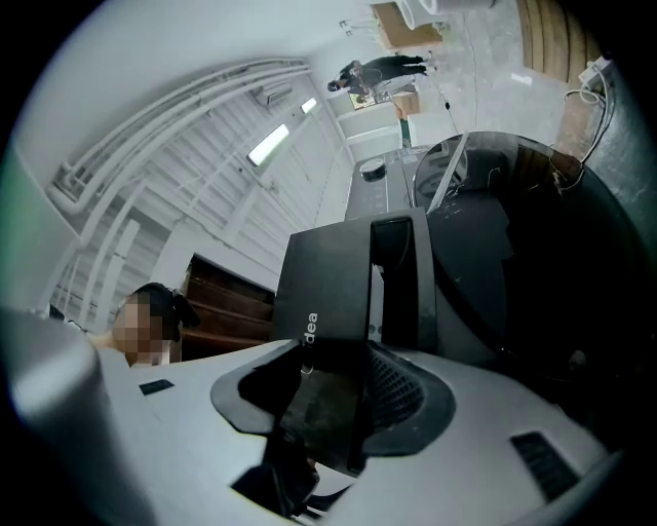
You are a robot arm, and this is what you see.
From the camera, how far is the spot at (349, 152)? Approximately 5.71 m
Distance, the spot at (286, 183) to the spot at (301, 190)? Approximately 0.49 m
Looking at this photo, what's the depth of the spot at (267, 229)? Approximately 2.39 m
The spot at (326, 189) is how far from the camera? Approximately 4.32 m
The spot at (304, 174) — depth? Approximately 3.37 m
Which has more distance from the camera: the spot at (301, 190) or the spot at (286, 183)? The spot at (301, 190)
